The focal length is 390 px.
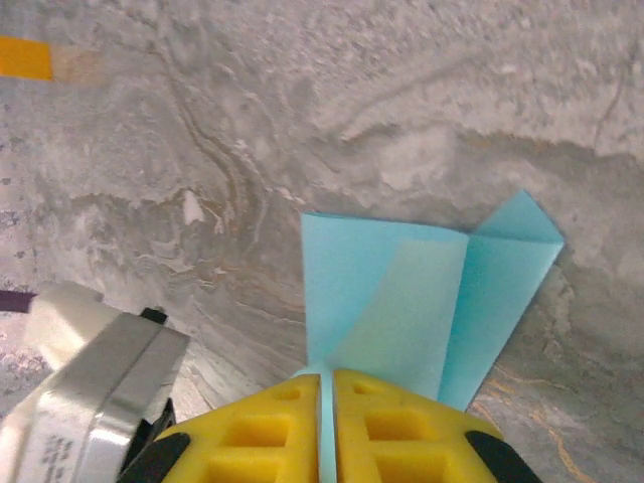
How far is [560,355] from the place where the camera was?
0.089 metres

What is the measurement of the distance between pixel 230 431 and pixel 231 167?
0.125m

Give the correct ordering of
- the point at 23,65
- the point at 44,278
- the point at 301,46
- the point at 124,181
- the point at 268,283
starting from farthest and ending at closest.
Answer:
the point at 44,278, the point at 23,65, the point at 124,181, the point at 268,283, the point at 301,46

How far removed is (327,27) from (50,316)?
126mm

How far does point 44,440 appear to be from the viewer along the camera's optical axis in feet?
0.321

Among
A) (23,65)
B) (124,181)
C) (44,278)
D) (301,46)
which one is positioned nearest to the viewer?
(301,46)

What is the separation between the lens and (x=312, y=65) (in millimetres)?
129

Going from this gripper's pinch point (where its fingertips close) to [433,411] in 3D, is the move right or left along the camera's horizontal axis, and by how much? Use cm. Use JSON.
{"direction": "right", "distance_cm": 1.9}

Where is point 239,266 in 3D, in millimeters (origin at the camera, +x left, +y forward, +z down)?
(38, 179, 11)

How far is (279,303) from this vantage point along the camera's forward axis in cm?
16.2

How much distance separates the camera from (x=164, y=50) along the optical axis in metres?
0.200

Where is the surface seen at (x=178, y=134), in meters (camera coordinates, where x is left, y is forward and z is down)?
(0.075, 0.202, -0.056)

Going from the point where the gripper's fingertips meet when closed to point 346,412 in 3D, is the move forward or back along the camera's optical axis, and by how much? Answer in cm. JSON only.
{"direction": "back", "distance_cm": 2.3}

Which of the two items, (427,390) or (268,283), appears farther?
(268,283)

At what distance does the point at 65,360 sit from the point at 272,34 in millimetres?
129

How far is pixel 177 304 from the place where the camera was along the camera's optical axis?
0.235 m

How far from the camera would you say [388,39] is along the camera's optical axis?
10.8 centimetres

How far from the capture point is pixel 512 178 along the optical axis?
3.56 inches

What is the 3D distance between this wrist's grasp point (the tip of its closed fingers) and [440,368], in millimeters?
33

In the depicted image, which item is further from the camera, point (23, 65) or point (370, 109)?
point (23, 65)

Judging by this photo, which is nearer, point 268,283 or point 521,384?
point 521,384

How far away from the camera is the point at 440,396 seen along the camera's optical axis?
0.361 ft

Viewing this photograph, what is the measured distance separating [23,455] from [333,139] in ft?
0.399

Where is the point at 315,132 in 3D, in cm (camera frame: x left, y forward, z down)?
(0.3, 13.3, -3.7)

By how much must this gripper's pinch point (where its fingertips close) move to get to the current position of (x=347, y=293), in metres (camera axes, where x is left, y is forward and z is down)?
(-0.007, 0.035, -0.019)

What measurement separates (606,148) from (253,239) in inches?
5.00
